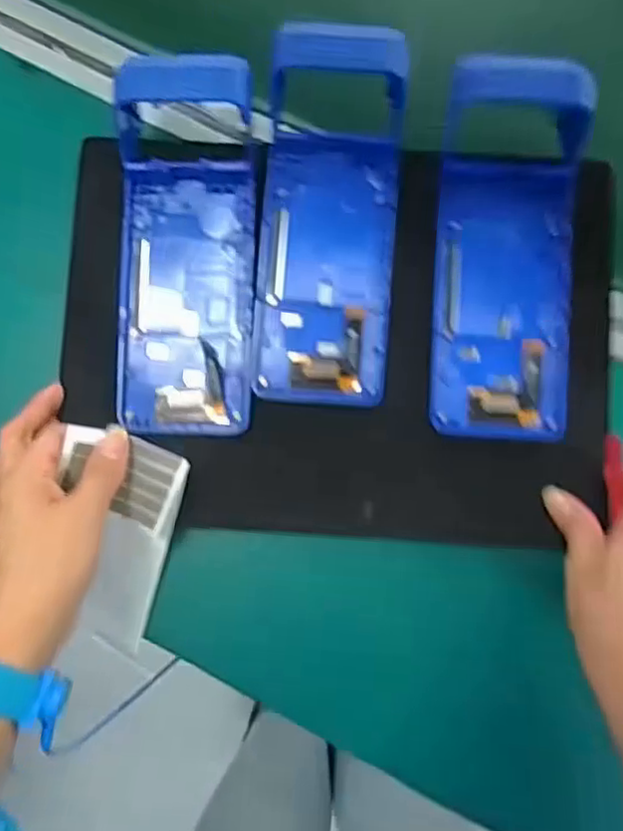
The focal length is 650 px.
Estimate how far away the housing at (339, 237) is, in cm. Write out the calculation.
Opposite edges: (344, 24), (315, 404)
Physical size ≈ 23.5 cm
Apparent size = √((344 - 315)² + (404 - 24)²) = 381 px
Depth = focal length × physical size / apparent size = 650 × 23.5 / 381 = 40.1 cm
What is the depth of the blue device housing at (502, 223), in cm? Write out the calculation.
Opposite edges: (524, 57), (490, 438)
Physical size ≈ 23.3 cm
Apparent size = √((524 - 490)² + (438 - 57)²) = 383 px
Depth = focal length × physical size / apparent size = 650 × 23.3 / 383 = 39.5 cm
